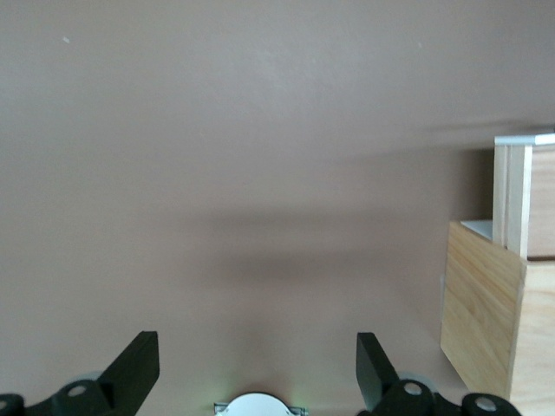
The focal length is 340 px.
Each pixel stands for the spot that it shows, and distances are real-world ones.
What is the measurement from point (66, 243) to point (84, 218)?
2.59 inches

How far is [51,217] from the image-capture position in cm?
61.4

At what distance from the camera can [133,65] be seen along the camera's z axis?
54.1cm

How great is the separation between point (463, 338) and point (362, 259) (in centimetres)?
20.6

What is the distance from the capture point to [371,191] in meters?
0.58

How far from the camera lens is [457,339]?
1.887 feet

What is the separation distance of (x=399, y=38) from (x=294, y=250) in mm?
386

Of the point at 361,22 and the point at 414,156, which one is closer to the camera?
the point at 361,22

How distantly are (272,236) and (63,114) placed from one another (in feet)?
1.35

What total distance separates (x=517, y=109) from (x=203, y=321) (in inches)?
26.15

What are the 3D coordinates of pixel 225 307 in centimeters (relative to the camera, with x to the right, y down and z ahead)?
(-10.6, 18.4, 64.7)

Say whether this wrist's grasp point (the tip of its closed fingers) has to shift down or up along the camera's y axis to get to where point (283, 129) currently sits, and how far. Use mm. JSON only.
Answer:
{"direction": "up", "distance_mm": 199}

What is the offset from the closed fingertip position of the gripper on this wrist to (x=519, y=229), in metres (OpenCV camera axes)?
(0.307, -0.041, 0.250)

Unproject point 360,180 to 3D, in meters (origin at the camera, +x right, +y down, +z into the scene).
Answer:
(0.137, -0.053, 0.575)

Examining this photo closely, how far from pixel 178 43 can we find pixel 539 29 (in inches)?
21.86

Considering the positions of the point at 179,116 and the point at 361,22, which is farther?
the point at 179,116

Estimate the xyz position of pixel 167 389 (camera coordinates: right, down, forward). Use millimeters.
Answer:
(-237, 374, 702)

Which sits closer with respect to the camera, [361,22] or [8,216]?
[361,22]

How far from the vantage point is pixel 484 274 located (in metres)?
0.48

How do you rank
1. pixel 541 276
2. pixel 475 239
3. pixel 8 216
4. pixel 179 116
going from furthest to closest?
pixel 8 216 > pixel 179 116 > pixel 475 239 > pixel 541 276

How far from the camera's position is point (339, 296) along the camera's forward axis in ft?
2.07

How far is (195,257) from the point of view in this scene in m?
0.62

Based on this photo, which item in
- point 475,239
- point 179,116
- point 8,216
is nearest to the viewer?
point 475,239

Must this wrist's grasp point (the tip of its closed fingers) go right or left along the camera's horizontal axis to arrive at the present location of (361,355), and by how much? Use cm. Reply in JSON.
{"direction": "right", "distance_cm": 4.5}

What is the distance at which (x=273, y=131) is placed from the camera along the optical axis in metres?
0.56

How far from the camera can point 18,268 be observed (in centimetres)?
64.3

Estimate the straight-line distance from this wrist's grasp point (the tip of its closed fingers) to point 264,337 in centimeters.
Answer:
53.1
